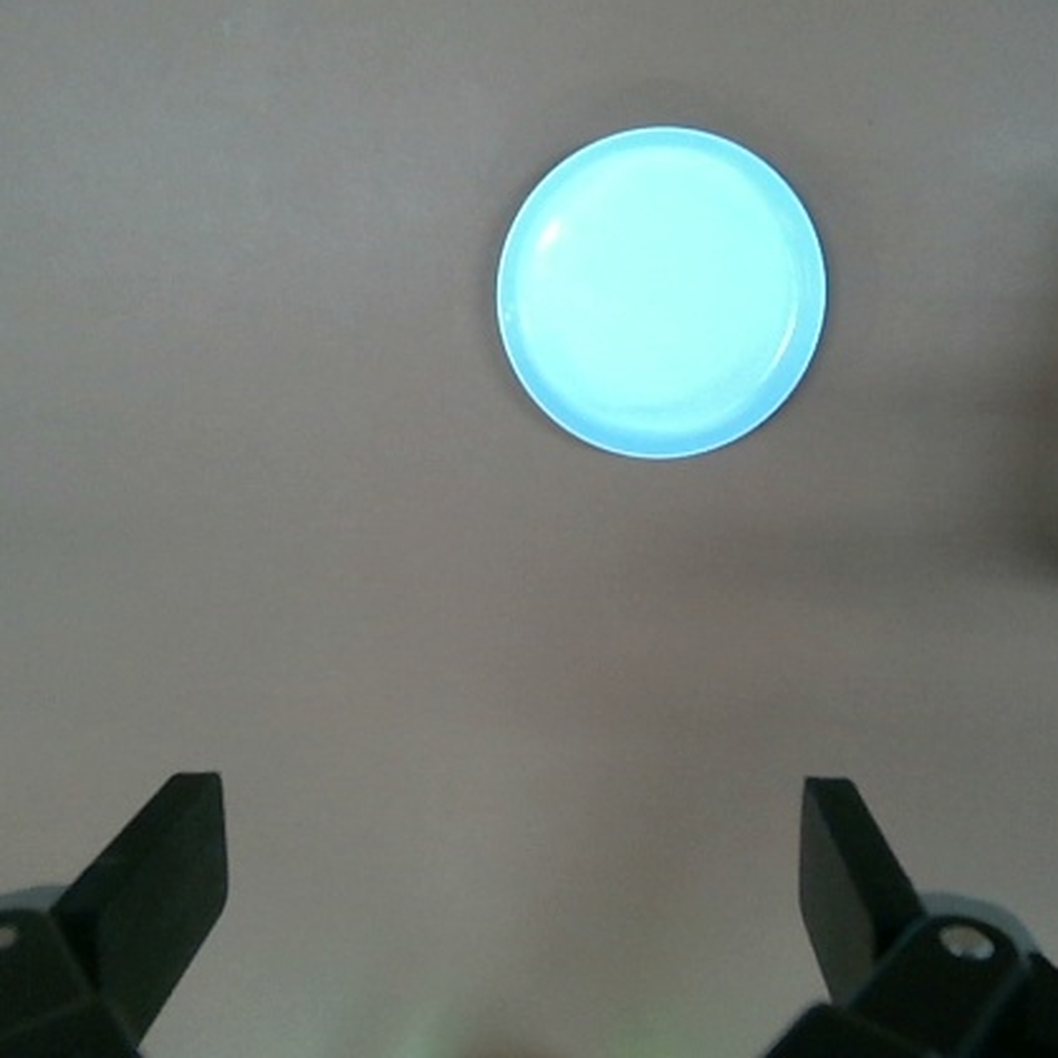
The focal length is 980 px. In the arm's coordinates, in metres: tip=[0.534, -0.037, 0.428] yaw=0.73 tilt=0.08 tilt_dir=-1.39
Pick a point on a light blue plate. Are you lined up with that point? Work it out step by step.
Light blue plate: pixel (662, 263)
Where the gripper would land: (586, 453)
Error right in the image ≈ 0.046 m
Error up in the image ≈ 0.112 m
Image right, in the arm's axes = (cos(yaw), sin(yaw)) = (cos(0.73), sin(0.73)) = (0.745, 0.667)
Image up, in the arm's axes = (-sin(yaw), cos(yaw)) = (-0.667, 0.745)
Move = error right × image right + error up × image up = 0.046 × (0.745, 0.667) + 0.112 × (-0.667, 0.745) = (-0.040, 0.114) m
Target = tip + move = (0.534, -0.037) + (-0.040, 0.114) = (0.494, 0.077) m
Length of the move = √((-0.040)² + 0.114²) = 0.121 m
Lined up (within 0.02 m)? 0.121 ≥ 0.02, so no
